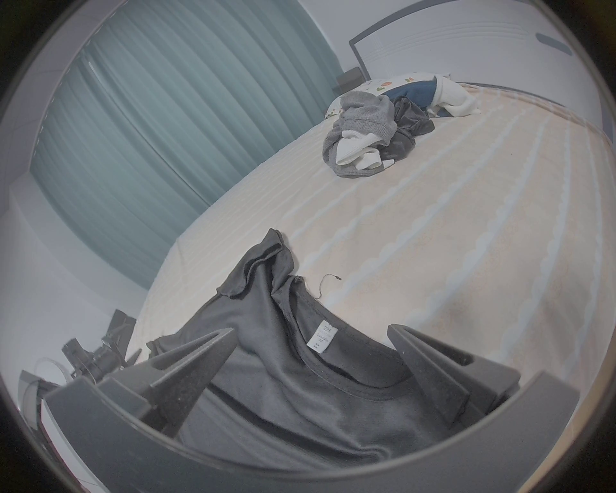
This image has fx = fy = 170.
The point at (173, 230) has a depth from the camera of 57.1 inches.
The point at (238, 252) appears at a camera distance of 14.9 inches.
Checking the point at (380, 302) against the point at (293, 247), the farther from the camera turns out to be the point at (293, 247).
Along the camera's viewing axis, the point at (158, 246) is 58.4 inches out.
